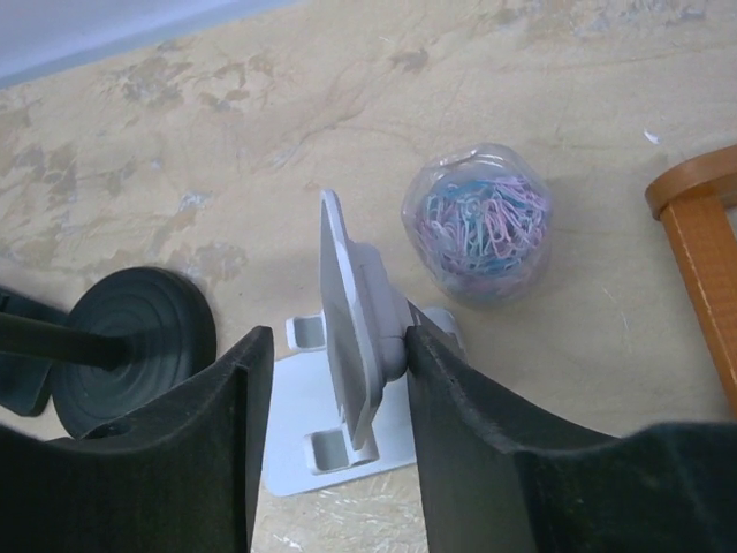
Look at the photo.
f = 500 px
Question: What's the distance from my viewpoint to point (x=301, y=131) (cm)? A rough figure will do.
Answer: 31 cm, roughly.

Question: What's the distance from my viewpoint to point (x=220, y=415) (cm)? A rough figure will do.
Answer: 9 cm, roughly.

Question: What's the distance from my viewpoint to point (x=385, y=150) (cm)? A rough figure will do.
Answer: 28 cm, roughly.

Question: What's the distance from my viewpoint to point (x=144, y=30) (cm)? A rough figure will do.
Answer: 39 cm, roughly.

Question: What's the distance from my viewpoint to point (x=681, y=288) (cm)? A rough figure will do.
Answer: 22 cm, roughly.

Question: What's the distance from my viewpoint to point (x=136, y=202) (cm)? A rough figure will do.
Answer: 33 cm, roughly.

